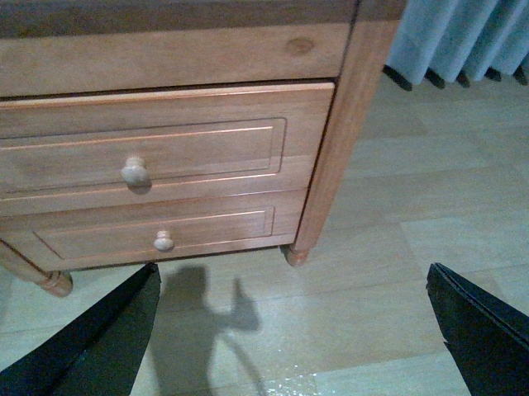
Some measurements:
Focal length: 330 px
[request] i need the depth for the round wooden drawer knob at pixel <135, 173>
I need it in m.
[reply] 0.307 m
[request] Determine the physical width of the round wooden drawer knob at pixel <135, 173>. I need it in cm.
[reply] 2.3 cm
